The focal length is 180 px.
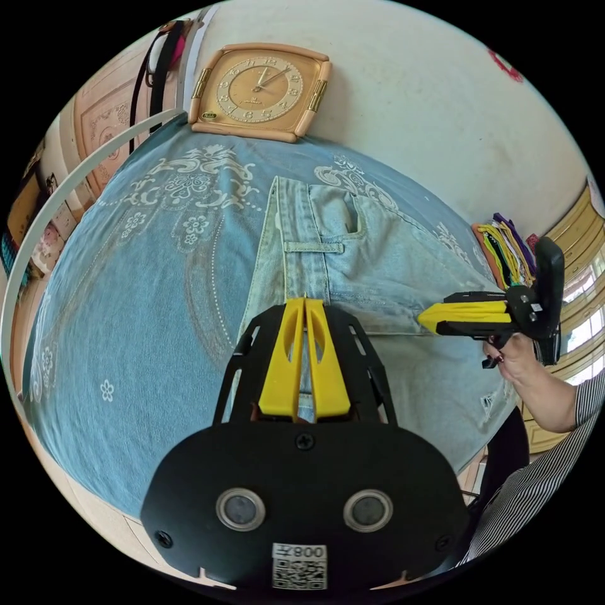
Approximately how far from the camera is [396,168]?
1.899 feet

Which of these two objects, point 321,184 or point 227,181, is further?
point 321,184

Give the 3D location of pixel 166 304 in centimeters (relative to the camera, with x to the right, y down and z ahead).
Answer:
(-15.9, -0.5, 16.9)

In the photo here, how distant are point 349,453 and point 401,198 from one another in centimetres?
64.6

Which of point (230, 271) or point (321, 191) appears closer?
point (230, 271)

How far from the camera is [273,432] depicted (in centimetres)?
4.9

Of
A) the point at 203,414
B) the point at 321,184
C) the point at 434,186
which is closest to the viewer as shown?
the point at 203,414

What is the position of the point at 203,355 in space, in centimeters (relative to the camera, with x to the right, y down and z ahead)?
(-10.4, 4.9, 16.4)

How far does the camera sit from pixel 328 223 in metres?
0.264

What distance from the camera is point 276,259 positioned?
22.4 cm

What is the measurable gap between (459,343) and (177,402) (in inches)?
17.29

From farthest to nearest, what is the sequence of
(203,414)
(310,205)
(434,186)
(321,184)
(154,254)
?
1. (434,186)
2. (321,184)
3. (310,205)
4. (154,254)
5. (203,414)

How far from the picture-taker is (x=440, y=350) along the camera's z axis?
24.1 cm

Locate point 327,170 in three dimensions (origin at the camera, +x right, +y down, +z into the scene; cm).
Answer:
(6.2, -36.3, 38.5)

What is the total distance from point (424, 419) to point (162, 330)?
0.359m

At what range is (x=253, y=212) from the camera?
0.256 m

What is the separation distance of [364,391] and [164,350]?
0.193m

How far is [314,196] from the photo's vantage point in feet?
0.877

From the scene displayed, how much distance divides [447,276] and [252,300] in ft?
1.389

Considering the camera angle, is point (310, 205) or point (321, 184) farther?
point (321, 184)

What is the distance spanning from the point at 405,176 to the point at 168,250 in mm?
912

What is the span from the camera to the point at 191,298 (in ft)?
0.594

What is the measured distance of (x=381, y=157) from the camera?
0.548 metres
